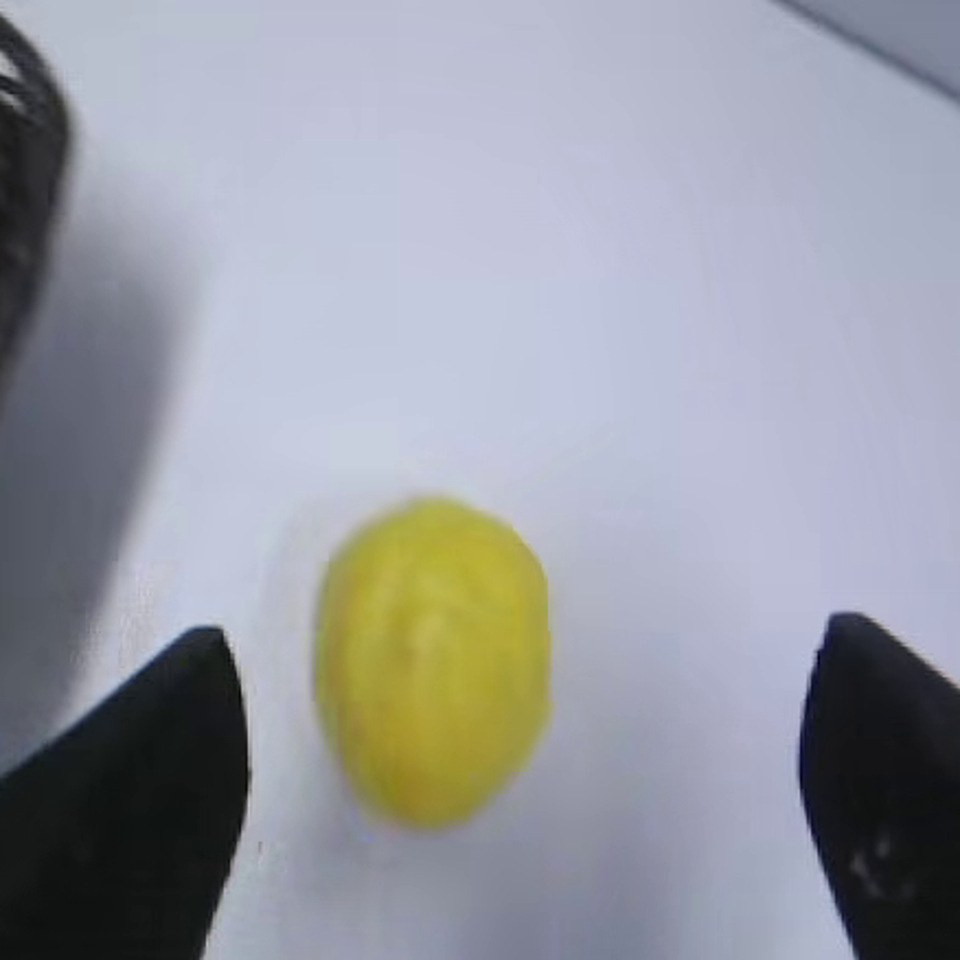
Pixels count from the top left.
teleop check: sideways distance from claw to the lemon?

From here, 0.021m left.

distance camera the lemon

I'd say 0.238m.

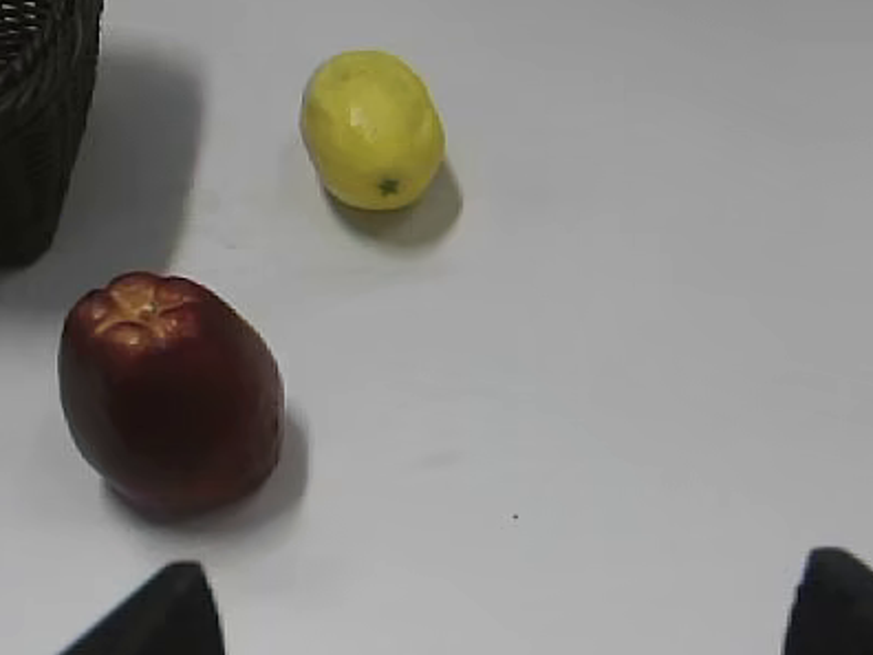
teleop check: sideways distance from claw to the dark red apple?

From here, 0.103m left.

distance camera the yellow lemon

I'd say 0.438m.

